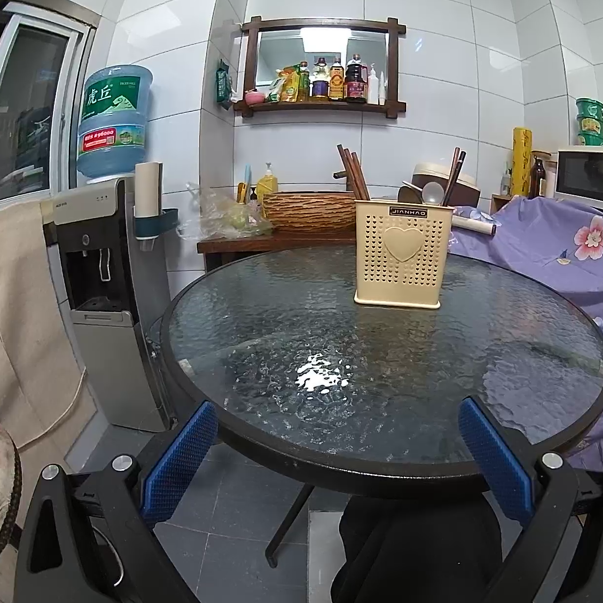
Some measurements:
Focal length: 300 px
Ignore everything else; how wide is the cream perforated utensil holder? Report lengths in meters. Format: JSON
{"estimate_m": 0.131}

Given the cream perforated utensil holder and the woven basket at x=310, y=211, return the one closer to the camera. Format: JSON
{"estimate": "cream perforated utensil holder"}

